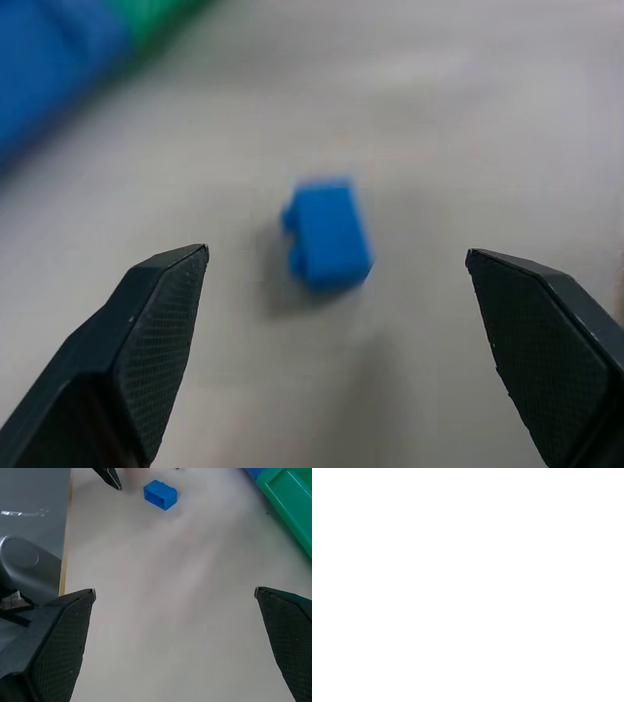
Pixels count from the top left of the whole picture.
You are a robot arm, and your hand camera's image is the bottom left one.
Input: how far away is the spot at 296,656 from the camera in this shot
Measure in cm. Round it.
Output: 7 centimetres.
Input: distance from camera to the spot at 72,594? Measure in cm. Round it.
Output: 9 centimetres.
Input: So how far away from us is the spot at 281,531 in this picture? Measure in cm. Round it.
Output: 22 centimetres.
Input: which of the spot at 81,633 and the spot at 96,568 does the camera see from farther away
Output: The spot at 96,568.
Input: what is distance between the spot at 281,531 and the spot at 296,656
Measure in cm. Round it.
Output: 18 centimetres.
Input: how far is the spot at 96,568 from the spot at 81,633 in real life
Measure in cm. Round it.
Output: 14 centimetres.
